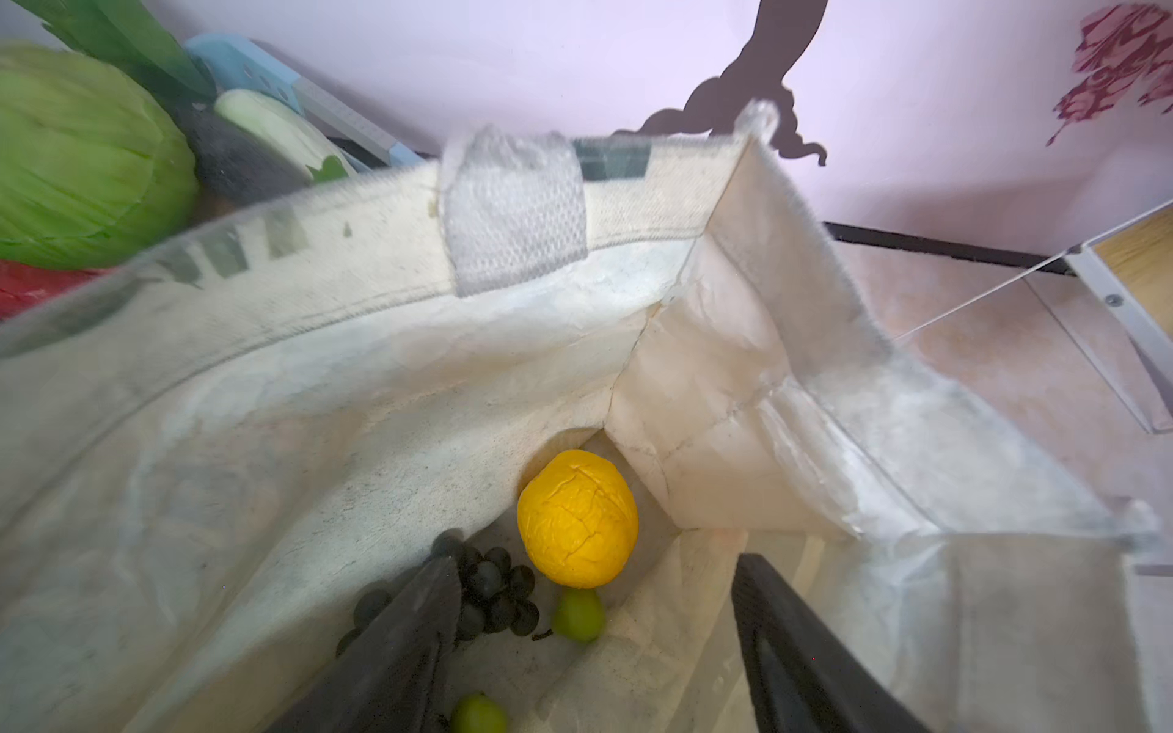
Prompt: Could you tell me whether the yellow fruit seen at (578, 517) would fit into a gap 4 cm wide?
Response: No

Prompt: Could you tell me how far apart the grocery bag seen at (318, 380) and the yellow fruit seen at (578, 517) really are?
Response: I'd say 0.156 m.

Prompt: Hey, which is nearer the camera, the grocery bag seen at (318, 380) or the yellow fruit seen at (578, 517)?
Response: Closer: the grocery bag

